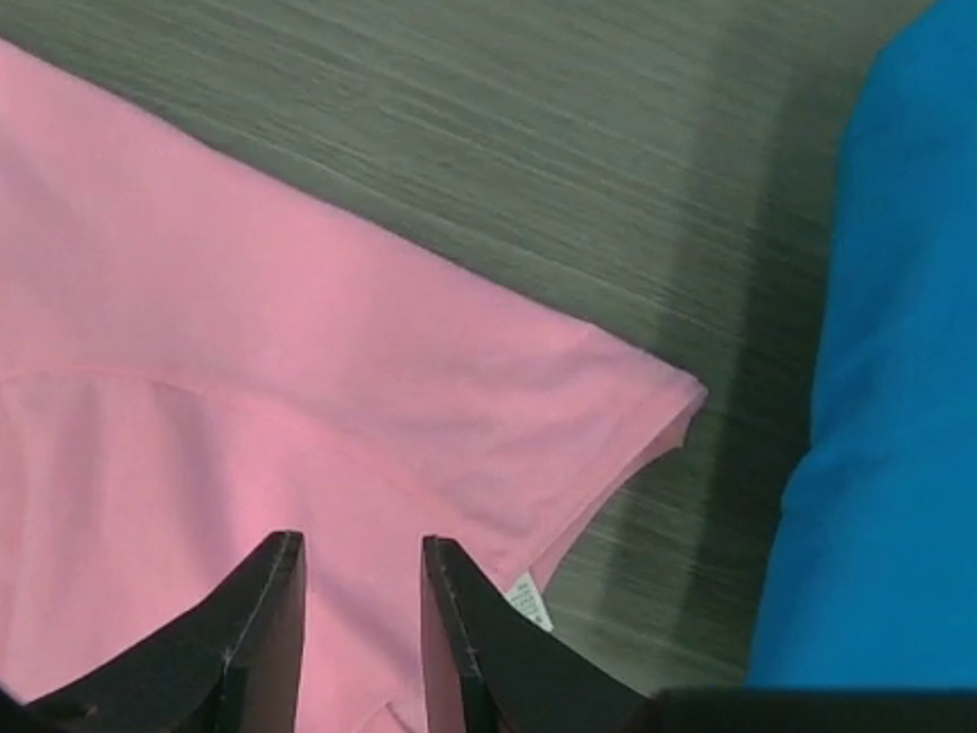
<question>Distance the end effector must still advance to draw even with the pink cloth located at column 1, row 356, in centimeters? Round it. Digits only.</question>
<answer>15</answer>
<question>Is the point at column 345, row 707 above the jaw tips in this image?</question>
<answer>no</answer>
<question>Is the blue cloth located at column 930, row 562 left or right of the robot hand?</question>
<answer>right</answer>
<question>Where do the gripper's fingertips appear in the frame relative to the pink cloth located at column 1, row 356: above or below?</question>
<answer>below</answer>
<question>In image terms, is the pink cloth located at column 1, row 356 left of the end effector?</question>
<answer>yes</answer>
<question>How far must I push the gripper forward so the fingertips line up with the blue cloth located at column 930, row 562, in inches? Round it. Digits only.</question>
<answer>2</answer>
